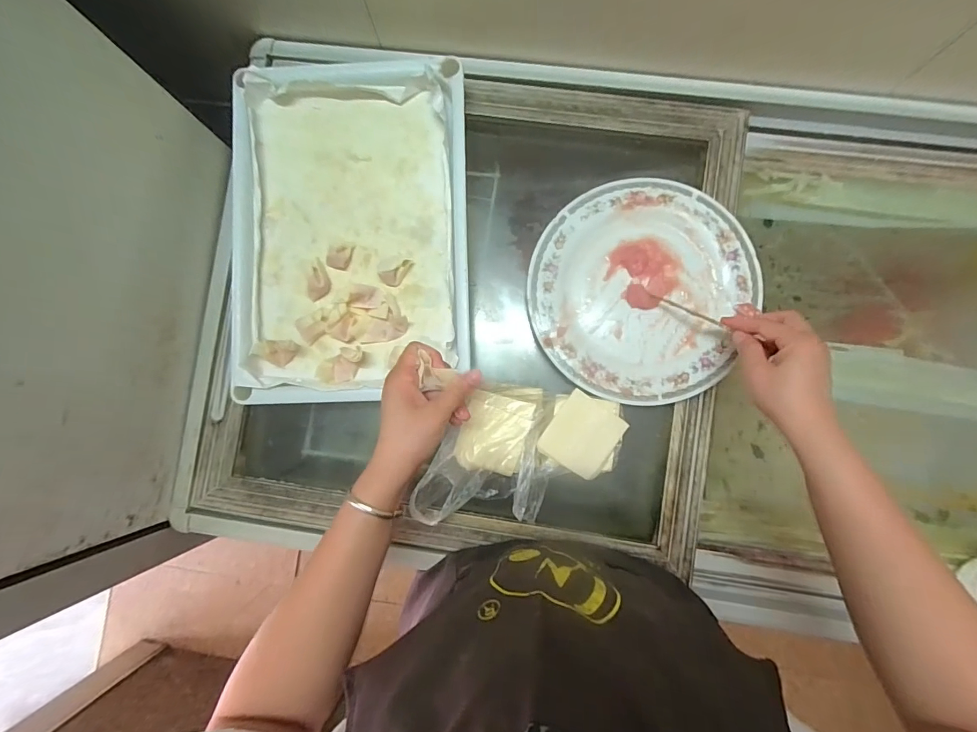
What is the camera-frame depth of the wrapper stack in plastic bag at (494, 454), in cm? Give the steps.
Opposite edges: (426, 469), (563, 470)
True size across the view ≈ 14.8 cm
Size in the image = √((563 - 426)² + (470 - 469)²) = 137 px
Focal length ≈ 420 px
Depth = focal length · true size / size in the image = 420 · 14.8 / 137 = 45.4 cm
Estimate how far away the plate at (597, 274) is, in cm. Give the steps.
Opposite edges: (526, 290), (764, 290)
True size across the view ≈ 26.5 cm
Size in the image = 764 - 526 = 238 px
Depth = focal length · true size / size in the image = 420 · 26.5 / 238 = 46.8 cm
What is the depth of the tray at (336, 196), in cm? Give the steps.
Opposite edges: (349, 64), (349, 402)
True size across the view ≈ 38.5 cm
Size in the image = 402 - 64 = 338 px
Depth = focal length · true size / size in the image = 420 · 38.5 / 338 = 47.8 cm
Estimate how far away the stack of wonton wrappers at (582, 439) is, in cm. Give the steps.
Opposite edges: (609, 401), (569, 471)
True size across the view ≈ 8.7 cm
Size in the image = √((609 - 569)² + (471 - 401)²) = 81 px
Depth = focal length · true size / size in the image = 420 · 8.7 / 81 = 45.1 cm
